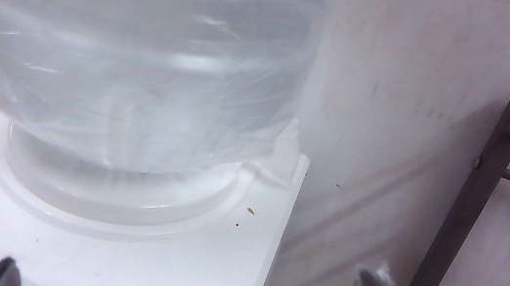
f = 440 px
Query: Can you tell me the distance from the gripper's fingers to the dark metal rack seen at x=507, y=140? Report lengths in centimeters. Round it. Just the number.
Result: 38
